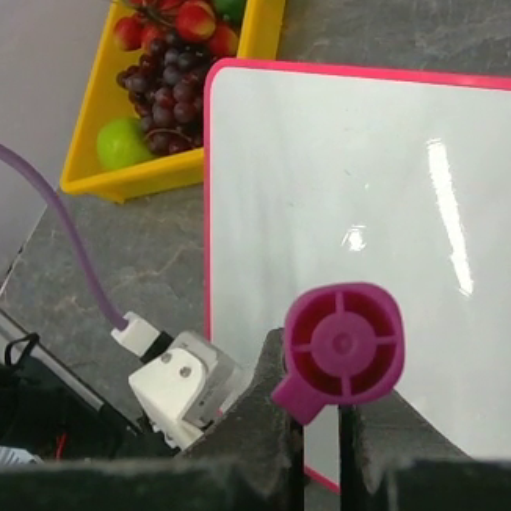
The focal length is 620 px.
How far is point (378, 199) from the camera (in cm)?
34.1
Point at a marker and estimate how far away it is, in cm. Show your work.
Pixel: (344, 340)
Endpoints: (284, 353), (405, 353)
Size in pixels = 405 - 284 = 121 px
Real size ≈ 1.8 cm
Depth = focal length · real size / size in pixels = 620 · 1.8 / 121 = 9.2 cm
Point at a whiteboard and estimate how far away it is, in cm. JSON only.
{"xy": [510, 223], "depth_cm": 29.5}
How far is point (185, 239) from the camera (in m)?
0.630
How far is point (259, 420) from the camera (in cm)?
9.8
